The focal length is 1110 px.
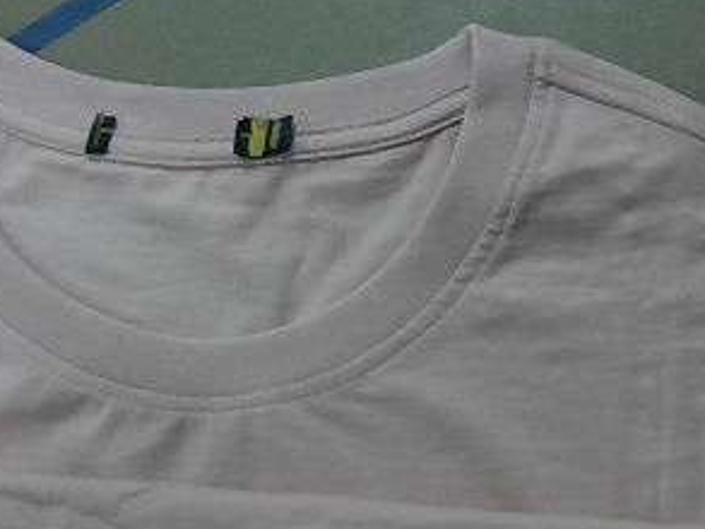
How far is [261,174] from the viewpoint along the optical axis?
1.037 ft

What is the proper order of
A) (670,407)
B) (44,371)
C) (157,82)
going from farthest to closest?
(157,82)
(44,371)
(670,407)

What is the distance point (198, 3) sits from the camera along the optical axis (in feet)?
1.118

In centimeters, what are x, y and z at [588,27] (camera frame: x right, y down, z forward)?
(6.4, -6.4, 30.3)

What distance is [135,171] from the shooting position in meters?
0.327

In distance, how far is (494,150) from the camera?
0.982 ft

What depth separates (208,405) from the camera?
0.300m

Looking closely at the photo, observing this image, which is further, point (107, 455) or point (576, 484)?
point (107, 455)

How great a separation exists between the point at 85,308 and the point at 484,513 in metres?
0.126

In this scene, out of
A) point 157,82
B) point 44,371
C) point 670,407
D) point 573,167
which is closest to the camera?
point 670,407

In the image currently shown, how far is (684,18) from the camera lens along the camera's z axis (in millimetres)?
296

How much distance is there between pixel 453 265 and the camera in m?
0.293

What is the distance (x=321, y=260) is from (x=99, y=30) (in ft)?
0.345

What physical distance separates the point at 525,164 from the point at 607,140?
0.073 feet

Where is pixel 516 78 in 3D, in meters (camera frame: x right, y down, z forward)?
(0.045, -0.050, 0.304)

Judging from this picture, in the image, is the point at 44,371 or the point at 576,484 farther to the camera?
the point at 44,371

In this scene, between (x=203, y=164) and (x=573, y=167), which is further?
(x=203, y=164)

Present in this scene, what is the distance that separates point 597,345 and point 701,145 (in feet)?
0.192

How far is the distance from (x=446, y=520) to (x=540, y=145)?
10.2 centimetres

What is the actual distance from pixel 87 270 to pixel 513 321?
4.81 inches

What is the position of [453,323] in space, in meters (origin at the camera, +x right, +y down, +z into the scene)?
(0.026, 0.015, 0.288)

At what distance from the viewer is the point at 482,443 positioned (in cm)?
27.8

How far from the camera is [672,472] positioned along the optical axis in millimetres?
262
